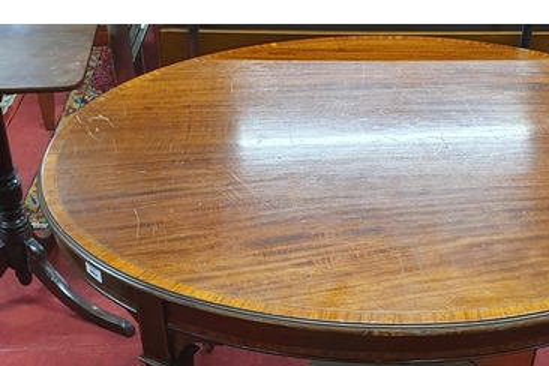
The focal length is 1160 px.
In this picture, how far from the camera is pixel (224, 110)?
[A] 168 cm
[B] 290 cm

A

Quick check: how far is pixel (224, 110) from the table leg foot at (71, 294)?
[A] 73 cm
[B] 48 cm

A

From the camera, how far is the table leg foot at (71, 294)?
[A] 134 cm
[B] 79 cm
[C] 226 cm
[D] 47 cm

C

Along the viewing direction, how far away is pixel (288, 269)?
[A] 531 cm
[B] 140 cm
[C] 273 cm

B

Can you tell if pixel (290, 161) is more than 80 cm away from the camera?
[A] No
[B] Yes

B

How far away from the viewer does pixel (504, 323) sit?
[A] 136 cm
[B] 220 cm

A

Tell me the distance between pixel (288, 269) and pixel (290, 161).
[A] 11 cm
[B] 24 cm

B

